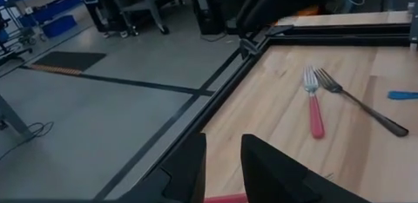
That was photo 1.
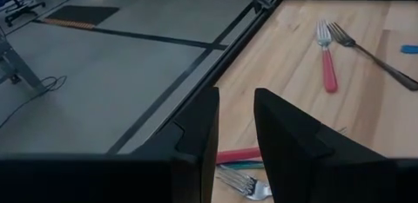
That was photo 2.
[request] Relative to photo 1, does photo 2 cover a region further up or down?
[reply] Down.
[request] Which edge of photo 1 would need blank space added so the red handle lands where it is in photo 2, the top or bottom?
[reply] Bottom.
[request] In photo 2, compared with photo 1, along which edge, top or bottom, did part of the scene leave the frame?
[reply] Top.
